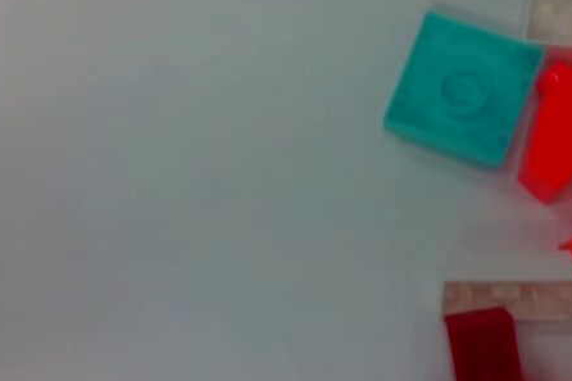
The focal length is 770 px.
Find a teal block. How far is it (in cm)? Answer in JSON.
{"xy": [467, 78], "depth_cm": 20.1}
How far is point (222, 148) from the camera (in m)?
0.212
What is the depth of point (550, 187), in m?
0.190
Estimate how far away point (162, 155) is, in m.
0.214
